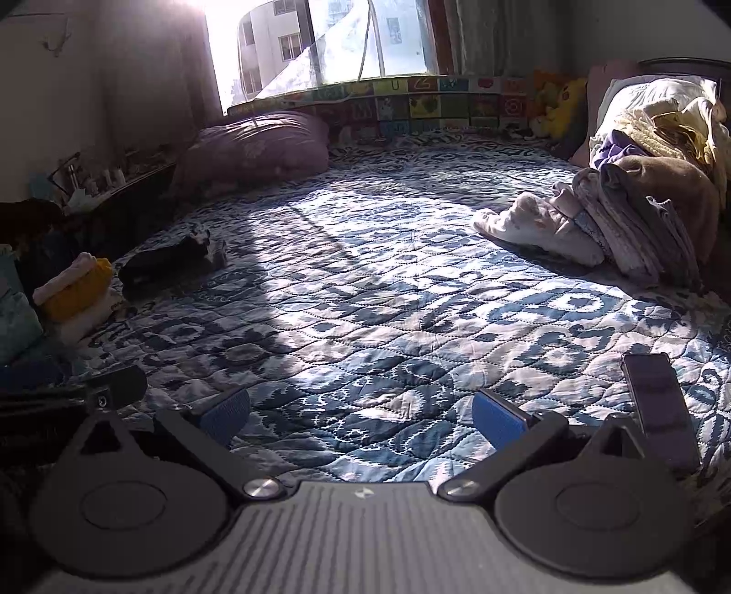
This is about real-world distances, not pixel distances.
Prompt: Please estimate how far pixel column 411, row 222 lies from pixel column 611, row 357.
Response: 0.518 metres

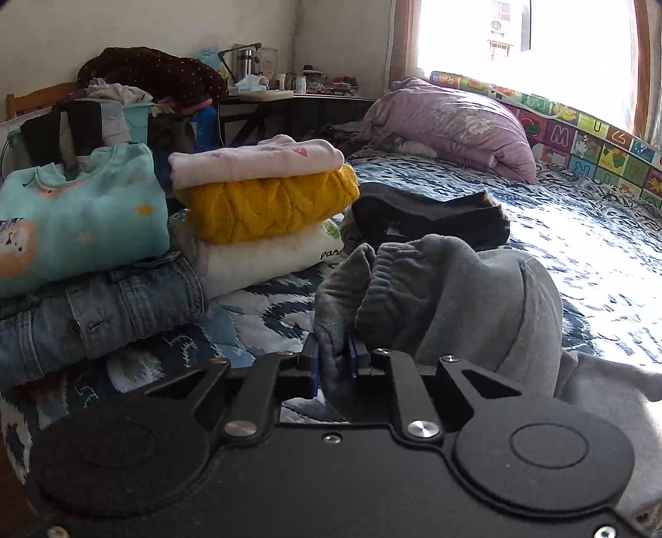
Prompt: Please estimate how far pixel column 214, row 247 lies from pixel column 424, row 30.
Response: 1.842 metres

